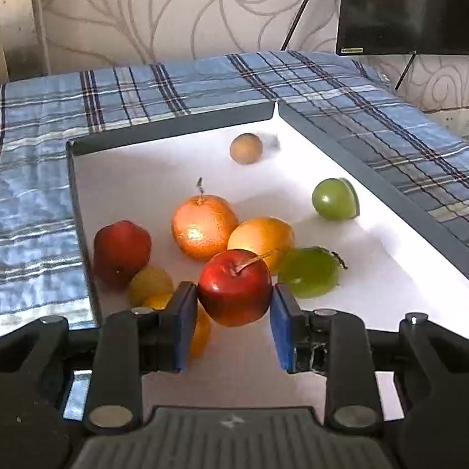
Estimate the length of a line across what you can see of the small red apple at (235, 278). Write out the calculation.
Real size ~ 2.8 cm
Opposite edges: (235, 249), (235, 326)
Apparent size = 326 - 249 = 77 px
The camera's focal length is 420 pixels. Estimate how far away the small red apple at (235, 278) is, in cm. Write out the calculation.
Distance = focal length * real size / apparent size = 420 * 2.8 / 77 = 15.3 cm
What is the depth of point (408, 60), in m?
0.785
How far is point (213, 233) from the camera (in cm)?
22.2
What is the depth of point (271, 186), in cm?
30.3
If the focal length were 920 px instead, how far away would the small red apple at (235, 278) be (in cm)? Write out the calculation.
Distance = focal length * real size / apparent size = 920 * 2.8 / 77 = 33.5 cm
